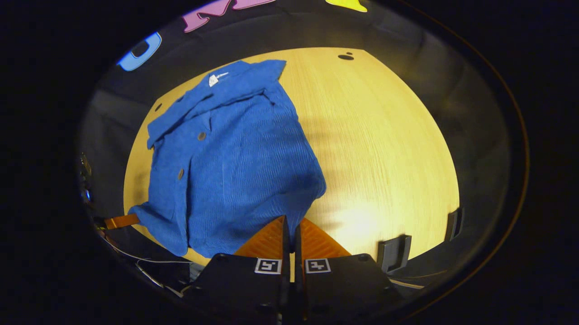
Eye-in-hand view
**Depth estimate for the shirt at (235, 154), please.**
23.3 cm.

**Say the depth of the point at (252, 165).**
22.1 cm.

**How much more distant than the point at (402, 225) is the point at (323, 63)?**
17.3 cm.

**How far from the camera would you say the white label at (213, 80) is?**
38.5 cm.

**Does the point at (214, 113) appear closer to the camera than the point at (404, 209) in this picture?**
No.

**How far away from the viewer does the point at (392, 180) sit?**
18.5 cm.

**Tell me the distance from the viewpoint to the point at (347, 217).**
18.0 cm.

